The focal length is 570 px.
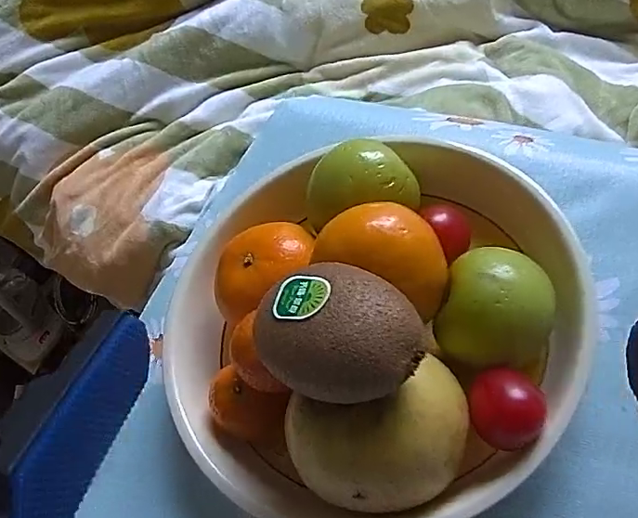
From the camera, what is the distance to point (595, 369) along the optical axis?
0.780ft

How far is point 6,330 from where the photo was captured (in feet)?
3.86

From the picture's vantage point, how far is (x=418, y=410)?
0.20 metres

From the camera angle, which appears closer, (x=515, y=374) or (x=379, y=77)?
(x=515, y=374)

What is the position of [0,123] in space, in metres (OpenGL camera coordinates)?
(-0.489, 0.182, -0.753)

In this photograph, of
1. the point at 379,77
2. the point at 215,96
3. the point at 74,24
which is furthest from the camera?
the point at 74,24

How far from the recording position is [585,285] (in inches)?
8.71

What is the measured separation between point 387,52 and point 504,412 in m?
0.55

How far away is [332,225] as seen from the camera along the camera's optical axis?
0.774 feet

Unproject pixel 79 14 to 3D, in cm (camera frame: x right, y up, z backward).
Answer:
(-38.0, 35.6, -76.6)

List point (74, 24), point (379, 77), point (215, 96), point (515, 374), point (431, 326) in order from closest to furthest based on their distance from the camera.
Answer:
point (515, 374)
point (431, 326)
point (379, 77)
point (215, 96)
point (74, 24)

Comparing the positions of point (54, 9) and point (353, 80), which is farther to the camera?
point (54, 9)

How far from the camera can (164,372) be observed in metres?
0.27

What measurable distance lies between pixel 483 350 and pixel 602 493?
0.09m

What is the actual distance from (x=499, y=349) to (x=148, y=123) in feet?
2.05

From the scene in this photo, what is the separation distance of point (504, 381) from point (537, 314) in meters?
0.03

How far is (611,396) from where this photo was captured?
0.752ft

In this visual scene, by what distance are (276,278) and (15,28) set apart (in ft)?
2.52

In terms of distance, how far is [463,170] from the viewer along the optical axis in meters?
0.28

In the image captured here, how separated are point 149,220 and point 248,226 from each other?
360 mm

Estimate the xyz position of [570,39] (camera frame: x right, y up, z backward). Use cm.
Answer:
(28.7, 24.5, -57.0)

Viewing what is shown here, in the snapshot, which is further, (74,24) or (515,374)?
(74,24)

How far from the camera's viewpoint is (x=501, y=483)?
0.20 metres
